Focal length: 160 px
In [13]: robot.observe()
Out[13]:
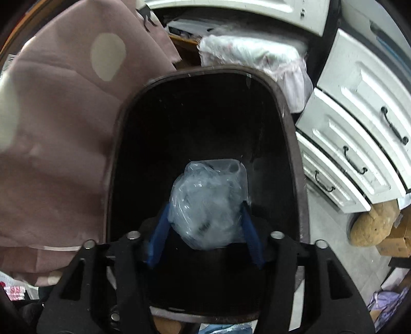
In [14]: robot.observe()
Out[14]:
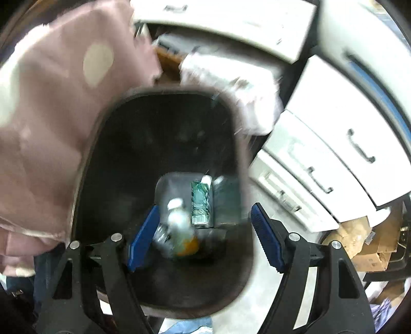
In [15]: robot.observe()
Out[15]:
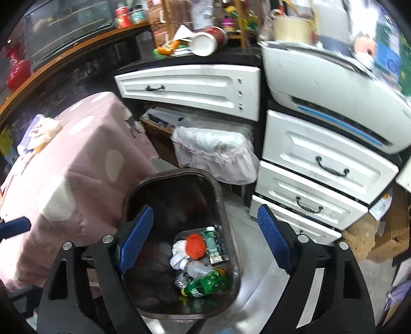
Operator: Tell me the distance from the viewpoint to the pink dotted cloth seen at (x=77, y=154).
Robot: Estimated at 0.180 m.
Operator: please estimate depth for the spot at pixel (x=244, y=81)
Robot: I'd say 0.334 m.
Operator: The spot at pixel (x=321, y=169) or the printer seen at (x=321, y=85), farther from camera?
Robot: Probably the spot at pixel (x=321, y=169).
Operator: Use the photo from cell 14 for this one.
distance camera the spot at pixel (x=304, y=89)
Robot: Somewhere near 0.279 m.
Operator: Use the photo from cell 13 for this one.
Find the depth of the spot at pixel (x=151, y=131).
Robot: Around 0.248 m.
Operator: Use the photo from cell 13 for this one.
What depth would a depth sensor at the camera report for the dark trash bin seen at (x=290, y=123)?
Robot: I'd estimate 0.142 m.
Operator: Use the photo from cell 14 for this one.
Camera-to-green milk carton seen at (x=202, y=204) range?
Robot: 0.394 m or so.
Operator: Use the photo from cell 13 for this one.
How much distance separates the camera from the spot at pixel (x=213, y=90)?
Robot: The spot at pixel (x=213, y=90) sits about 0.221 m away.
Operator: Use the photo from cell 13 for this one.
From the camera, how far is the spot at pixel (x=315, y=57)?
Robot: Depth: 0.229 m.
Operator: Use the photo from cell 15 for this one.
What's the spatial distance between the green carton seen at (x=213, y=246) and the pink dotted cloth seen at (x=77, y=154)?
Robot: It's about 0.448 m.
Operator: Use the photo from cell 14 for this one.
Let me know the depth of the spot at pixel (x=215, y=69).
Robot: Close to 0.393 m.
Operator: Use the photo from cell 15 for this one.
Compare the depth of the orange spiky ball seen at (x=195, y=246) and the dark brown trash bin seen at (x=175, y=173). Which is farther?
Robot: The orange spiky ball, it's more distant.
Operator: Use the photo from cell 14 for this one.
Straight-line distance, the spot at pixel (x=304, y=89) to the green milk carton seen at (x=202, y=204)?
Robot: Around 0.377 m.
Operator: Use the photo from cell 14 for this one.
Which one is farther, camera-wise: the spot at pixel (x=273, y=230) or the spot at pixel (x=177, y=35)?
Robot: It would be the spot at pixel (x=177, y=35).
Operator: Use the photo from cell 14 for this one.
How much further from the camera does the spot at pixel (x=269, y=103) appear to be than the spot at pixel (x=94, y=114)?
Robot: Roughly 0.182 m.
